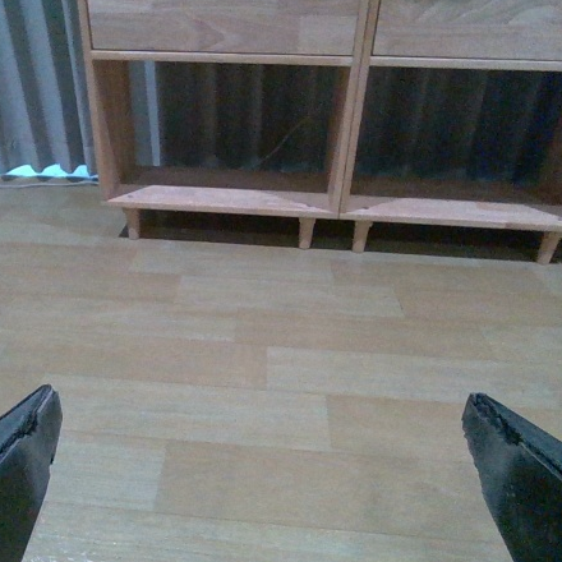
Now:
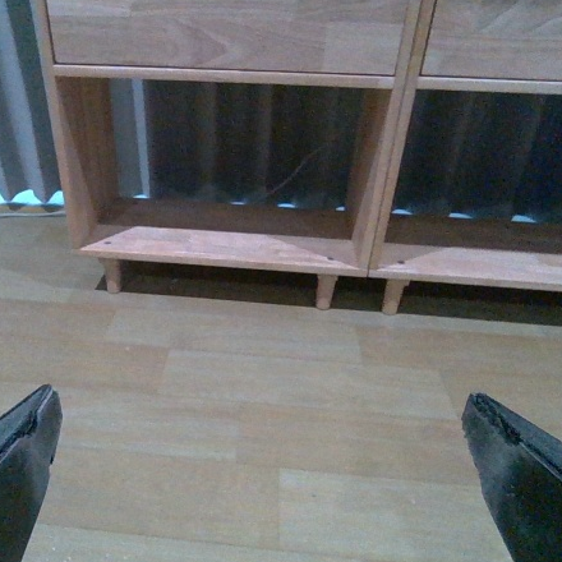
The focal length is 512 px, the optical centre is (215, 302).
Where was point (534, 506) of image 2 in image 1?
on the gripper
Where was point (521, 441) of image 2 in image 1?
on the gripper
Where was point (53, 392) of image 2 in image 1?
on the gripper
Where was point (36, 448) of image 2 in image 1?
on the gripper
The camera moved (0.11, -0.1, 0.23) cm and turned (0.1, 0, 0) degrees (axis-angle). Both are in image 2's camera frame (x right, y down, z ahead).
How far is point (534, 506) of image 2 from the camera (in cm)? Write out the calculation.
In image 1: it moves with the camera, so can't triangulate
Depth by eye ≈ 8.2 cm
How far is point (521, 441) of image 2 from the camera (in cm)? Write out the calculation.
In image 1: it moves with the camera, so can't triangulate
Depth by eye ≈ 8.5 cm
